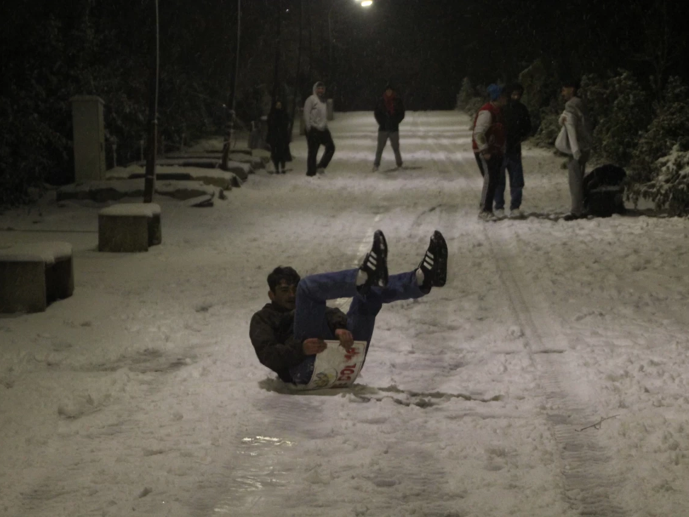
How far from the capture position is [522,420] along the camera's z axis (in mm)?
5660

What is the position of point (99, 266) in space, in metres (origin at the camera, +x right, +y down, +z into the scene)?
(-2.76, 0.10, 11.00)

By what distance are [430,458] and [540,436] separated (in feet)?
2.27

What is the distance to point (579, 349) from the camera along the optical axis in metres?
7.26

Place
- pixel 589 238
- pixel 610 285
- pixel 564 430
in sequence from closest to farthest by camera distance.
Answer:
pixel 564 430 < pixel 610 285 < pixel 589 238

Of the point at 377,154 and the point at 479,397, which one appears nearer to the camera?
the point at 479,397

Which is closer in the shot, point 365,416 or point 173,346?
point 365,416

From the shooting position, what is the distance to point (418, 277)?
6.04m

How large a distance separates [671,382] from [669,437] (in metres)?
1.15

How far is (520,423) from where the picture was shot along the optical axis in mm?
5601

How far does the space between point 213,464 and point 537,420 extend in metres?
1.90

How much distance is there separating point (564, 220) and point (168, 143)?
16091 millimetres

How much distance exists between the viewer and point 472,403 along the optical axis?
602cm

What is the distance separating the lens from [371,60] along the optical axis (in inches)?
2825

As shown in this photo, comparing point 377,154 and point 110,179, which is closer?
point 110,179

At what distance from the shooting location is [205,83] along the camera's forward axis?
31.7 meters

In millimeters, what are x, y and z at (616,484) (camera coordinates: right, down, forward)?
(1304, 1083, 4693)

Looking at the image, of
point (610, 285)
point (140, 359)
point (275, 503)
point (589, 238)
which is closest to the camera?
point (275, 503)

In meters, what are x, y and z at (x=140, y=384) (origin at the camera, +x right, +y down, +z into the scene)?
(-1.35, 0.84, 6.49)

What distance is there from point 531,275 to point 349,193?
8.46 metres

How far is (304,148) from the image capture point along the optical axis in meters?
31.0

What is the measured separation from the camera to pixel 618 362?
6846mm

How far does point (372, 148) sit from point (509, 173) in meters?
15.0
